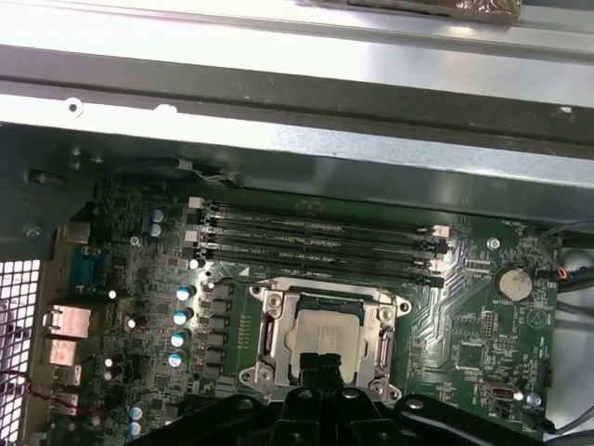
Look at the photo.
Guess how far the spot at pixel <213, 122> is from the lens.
88 millimeters.
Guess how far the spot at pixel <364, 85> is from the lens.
86 millimeters.
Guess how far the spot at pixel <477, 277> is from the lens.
232 millimeters.
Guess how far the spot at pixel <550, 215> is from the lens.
197 millimeters.
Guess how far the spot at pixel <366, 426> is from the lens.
94 millimeters.
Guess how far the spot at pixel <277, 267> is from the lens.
234 millimeters.
